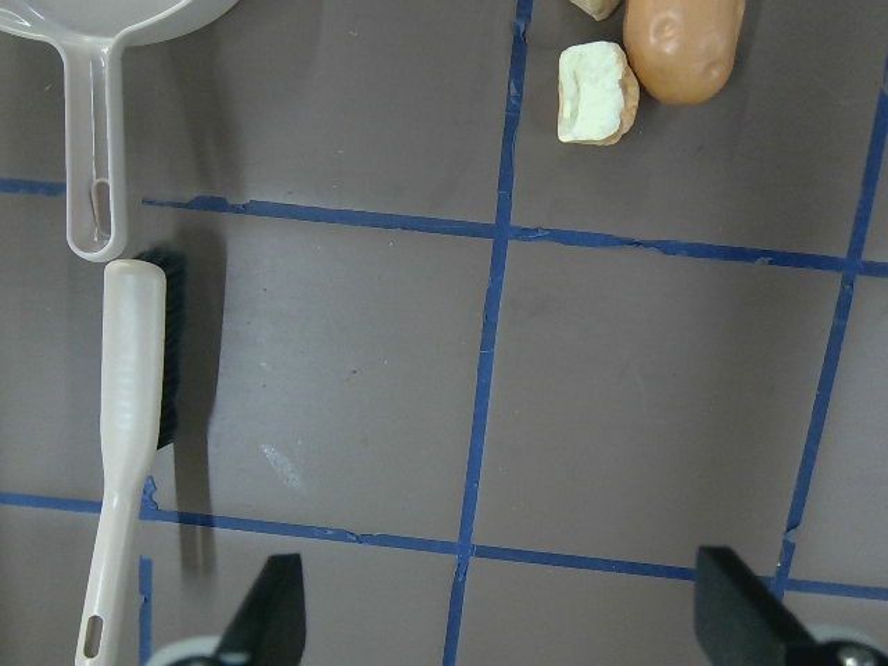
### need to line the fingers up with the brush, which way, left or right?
left

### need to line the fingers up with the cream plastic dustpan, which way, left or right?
left

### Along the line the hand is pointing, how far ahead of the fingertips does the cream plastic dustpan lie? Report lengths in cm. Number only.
23.8

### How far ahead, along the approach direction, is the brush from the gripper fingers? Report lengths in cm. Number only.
25.0

